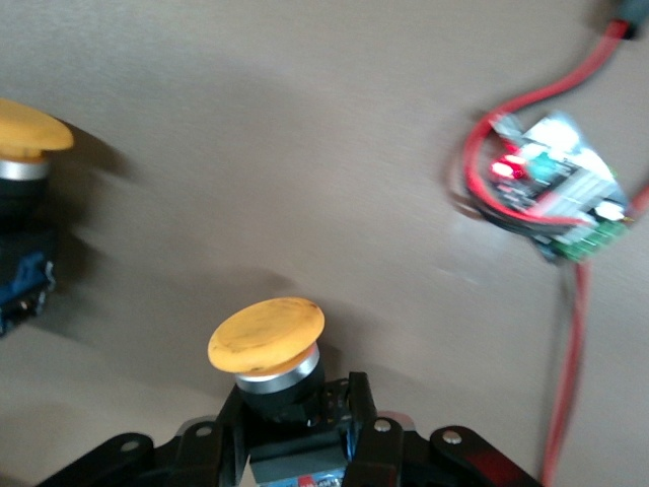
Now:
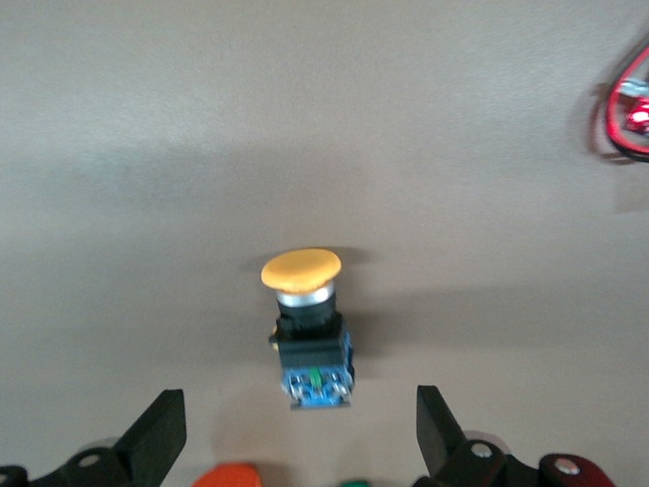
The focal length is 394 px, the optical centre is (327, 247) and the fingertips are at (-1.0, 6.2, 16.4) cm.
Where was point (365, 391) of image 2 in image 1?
[49, 350]
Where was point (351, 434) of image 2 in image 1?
[0, 402]
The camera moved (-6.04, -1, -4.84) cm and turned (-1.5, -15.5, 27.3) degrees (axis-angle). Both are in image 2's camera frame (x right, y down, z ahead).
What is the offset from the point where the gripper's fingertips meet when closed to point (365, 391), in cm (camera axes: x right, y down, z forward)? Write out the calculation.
In image 1: (49, 350)
Lens distortion: small
Without the rotation = (49, 350) rotated by (1.5, 15.5, -27.3) degrees = (247, 407)
Disparity in x = 247 − 365 = -118 px
Pixels from centre = 247 − 327 = -80 px
Depth = (focal length × move right − pixels from centre × move ahead) / disparity = (394 × (-6.04) − (-80) × (-4.84)) / (-118) = (-2379.76 − 387.2) / (-118) = -2766.96 / (-118) = 23.4 cm
Right of the camera = (x − centre x) × depth / focal length = (365 − 327) × 23.4 / 394 = 2.3 cm
Down from the camera = (y − centre y) × depth / focal length = (391 − 247) × 23.4 / 394 = 8.6 cm
From the fingertips = (right, down, depth) − fingertips = (2.3, 8.6, 23.4) − (-1.0, 6.2, 16.4) = (3.3, 2.4, 7.0) cm
Between the fingers? no
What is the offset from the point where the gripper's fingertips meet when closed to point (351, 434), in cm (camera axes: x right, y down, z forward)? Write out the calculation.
In image 1: (0, 402)
Lens distortion: small
Without the rotation = (0, 402) rotated by (1.5, 15.5, -27.3) degrees = (233, 461)
Disparity in x = 233 − 351 = -118 px
Pixels from centre = 233 − 327 = -94 px
Depth = (focal length × move right − pixels from centre × move ahead) / disparity = (394 × (-6.04) − (-94) × (-4.84)) / (-118) = (-2379.76 − 454.96) / (-118) = -2834.72 / (-118) = 24.0 cm
Right of the camera = (x − centre x) × depth / focal length = (351 − 327) × 24.0 / 394 = 1.5 cm
Down from the camera = (y − centre y) × depth / focal length = (434 − 247) × 24.0 / 394 = 11.4 cm
From the fingertips = (right, down, depth) − fingertips = (1.5, 11.4, 24.0) − (-1.0, 6.2, 16.4) = (2.5, 5.2, 7.6) cm
Between the fingers? no
